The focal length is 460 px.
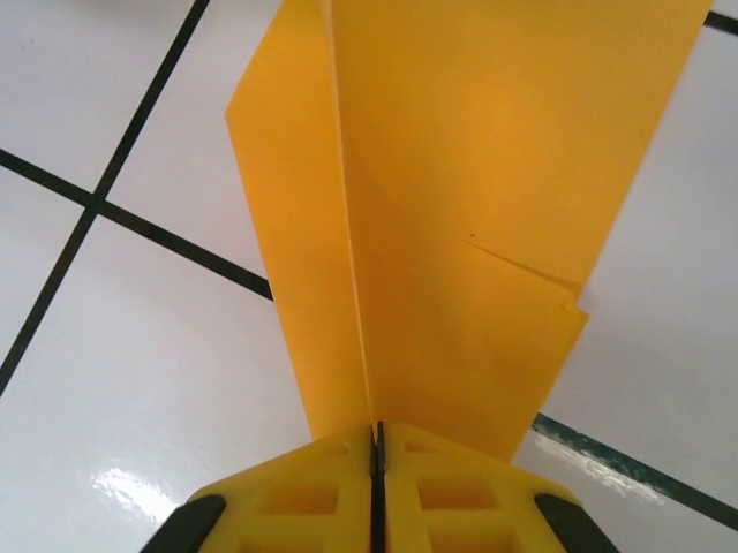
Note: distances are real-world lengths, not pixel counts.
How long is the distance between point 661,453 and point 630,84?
0.081m

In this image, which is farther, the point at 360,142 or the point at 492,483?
the point at 360,142

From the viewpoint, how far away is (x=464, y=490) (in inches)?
2.75

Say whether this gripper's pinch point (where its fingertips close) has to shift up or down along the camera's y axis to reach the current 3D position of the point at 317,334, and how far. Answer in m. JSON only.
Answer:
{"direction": "up", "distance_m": 0.022}

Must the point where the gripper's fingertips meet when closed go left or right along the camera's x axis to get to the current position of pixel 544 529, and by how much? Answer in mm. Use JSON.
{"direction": "right", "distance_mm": 19}

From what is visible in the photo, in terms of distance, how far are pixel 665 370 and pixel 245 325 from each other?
94 mm

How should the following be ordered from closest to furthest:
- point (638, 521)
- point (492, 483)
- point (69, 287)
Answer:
point (492, 483) → point (638, 521) → point (69, 287)

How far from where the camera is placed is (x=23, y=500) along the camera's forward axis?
109 mm

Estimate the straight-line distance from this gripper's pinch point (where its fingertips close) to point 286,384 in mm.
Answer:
26

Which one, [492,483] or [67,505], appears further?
[67,505]

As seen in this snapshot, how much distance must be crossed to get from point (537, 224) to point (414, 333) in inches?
1.44

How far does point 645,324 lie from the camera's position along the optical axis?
0.322ft

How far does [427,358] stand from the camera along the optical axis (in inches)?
3.96

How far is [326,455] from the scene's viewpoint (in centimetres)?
7.6

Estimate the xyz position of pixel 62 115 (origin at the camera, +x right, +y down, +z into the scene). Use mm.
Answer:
(-82, -44, 120)

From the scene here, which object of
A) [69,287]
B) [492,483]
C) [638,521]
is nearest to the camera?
[492,483]

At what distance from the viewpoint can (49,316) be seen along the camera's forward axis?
0.114m

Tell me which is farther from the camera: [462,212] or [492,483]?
[462,212]

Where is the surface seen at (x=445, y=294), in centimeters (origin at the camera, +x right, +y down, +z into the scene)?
(1.7, 0.3, 10.1)

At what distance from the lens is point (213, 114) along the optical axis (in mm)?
115

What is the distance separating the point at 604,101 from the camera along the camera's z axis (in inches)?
4.04

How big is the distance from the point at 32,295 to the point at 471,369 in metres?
0.110

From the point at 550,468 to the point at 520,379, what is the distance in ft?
0.065

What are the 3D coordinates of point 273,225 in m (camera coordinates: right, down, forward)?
(-0.023, -0.013, 0.109)

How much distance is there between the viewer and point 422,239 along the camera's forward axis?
10.3 centimetres

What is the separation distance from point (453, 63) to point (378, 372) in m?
0.074

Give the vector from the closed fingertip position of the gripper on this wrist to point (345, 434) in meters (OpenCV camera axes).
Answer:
(-0.006, -0.006, -0.008)
